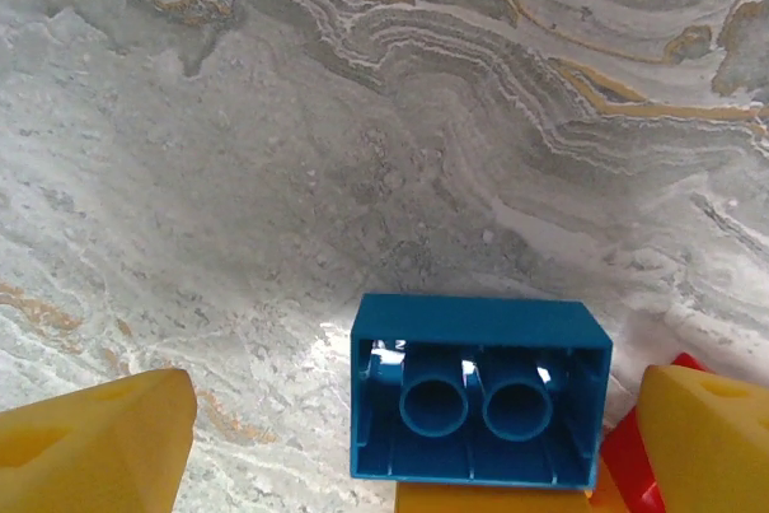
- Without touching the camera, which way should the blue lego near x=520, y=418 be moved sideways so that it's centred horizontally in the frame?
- left
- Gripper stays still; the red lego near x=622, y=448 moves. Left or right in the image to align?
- left
